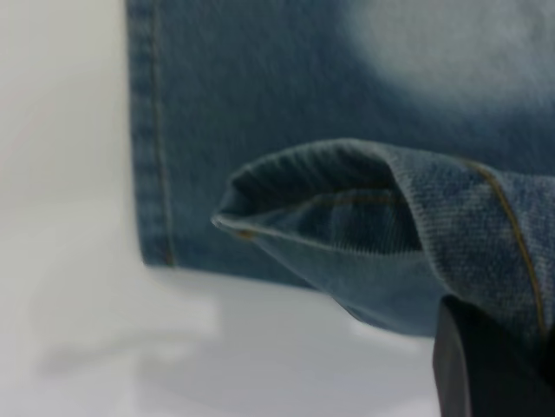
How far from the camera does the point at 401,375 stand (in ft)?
0.865

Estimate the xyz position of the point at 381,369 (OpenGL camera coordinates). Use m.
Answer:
(0.048, -0.077, -0.263)

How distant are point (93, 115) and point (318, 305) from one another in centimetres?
15.1

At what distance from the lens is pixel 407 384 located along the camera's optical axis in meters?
0.263

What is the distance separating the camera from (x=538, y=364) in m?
0.096

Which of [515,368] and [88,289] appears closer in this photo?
[515,368]

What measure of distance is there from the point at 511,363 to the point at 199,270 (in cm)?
18.8

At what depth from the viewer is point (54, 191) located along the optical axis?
0.879 feet

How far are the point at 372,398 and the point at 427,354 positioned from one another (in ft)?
0.116

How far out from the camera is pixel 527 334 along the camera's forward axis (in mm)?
104

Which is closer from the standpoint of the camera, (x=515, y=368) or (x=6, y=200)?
(x=515, y=368)

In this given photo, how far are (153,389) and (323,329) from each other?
3.34 inches

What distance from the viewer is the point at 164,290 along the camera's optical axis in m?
0.262

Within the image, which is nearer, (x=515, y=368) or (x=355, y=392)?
(x=515, y=368)

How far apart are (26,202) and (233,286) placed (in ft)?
0.363

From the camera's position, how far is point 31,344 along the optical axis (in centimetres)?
24.9

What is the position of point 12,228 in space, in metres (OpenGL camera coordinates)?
(-0.132, -0.007, -0.262)

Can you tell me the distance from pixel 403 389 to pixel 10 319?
190 millimetres

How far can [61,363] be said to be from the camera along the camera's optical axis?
24.9 cm

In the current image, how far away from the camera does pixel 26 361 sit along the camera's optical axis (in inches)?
9.73

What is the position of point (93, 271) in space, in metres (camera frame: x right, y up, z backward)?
(-0.093, -0.028, -0.261)
